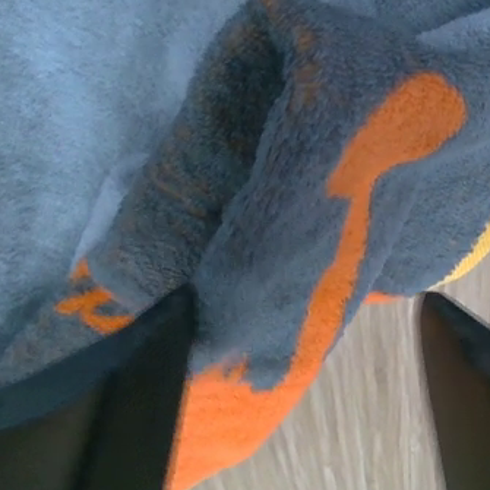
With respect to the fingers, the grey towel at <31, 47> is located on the left.
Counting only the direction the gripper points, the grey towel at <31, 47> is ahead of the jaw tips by 0.067 metres.
